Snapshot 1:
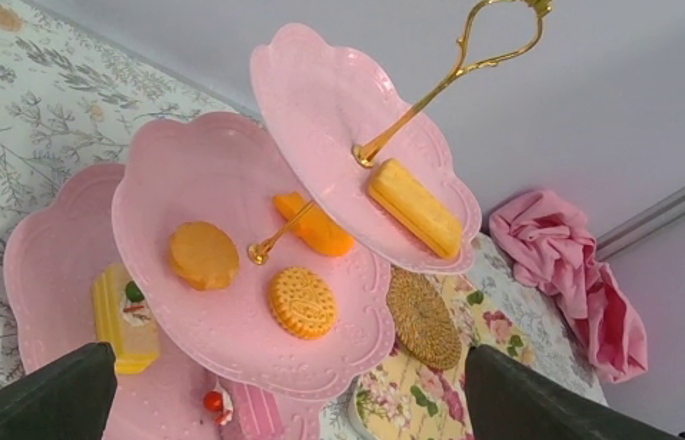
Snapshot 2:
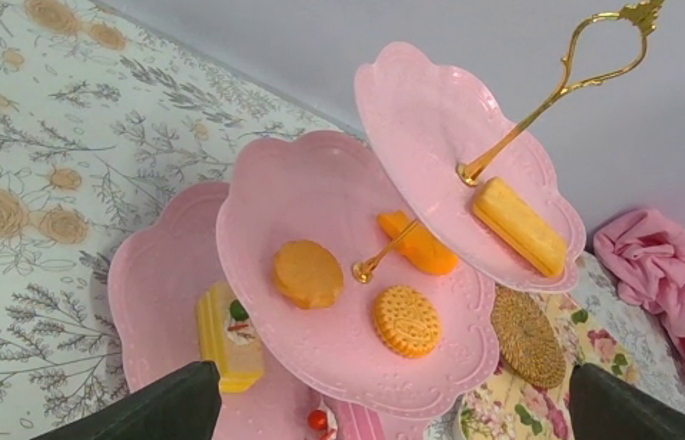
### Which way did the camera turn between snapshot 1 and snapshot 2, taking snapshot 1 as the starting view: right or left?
left

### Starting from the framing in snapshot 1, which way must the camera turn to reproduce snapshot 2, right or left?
left

